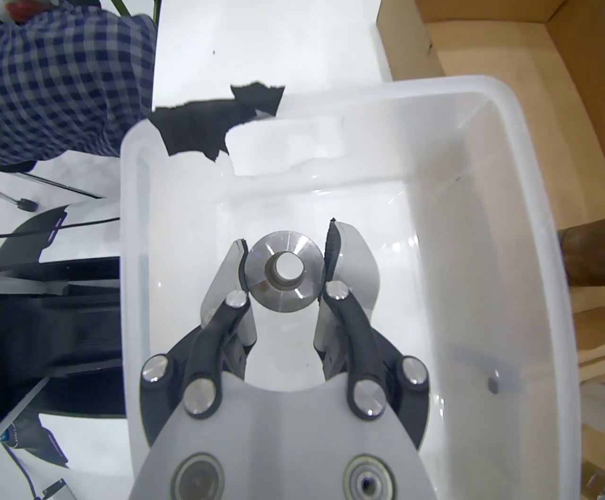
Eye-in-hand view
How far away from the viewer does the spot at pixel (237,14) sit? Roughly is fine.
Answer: 9 inches
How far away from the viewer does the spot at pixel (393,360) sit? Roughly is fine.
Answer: 3 inches
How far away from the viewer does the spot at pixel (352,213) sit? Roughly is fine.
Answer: 8 inches
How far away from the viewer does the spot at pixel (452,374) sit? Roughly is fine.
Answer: 6 inches
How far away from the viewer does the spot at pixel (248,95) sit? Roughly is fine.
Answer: 4 inches
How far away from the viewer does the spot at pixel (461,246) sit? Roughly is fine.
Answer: 6 inches
